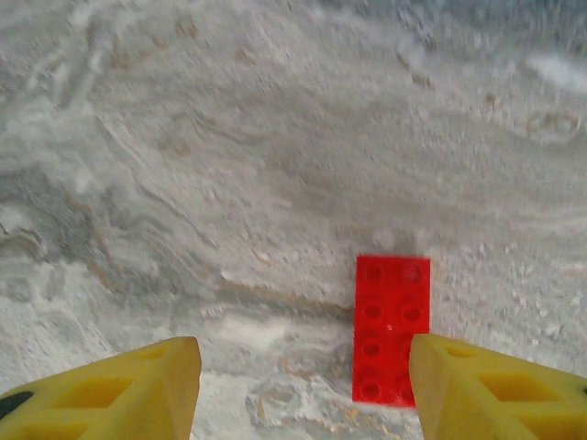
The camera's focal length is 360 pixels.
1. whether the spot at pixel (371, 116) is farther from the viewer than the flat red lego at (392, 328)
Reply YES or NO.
YES
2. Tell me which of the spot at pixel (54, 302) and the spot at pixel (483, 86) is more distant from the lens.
The spot at pixel (54, 302)
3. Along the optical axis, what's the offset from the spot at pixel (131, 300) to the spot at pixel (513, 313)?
-3.7 centimetres
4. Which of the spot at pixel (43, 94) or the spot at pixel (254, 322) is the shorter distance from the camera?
The spot at pixel (254, 322)
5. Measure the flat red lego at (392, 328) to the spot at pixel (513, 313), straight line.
5.9 centimetres
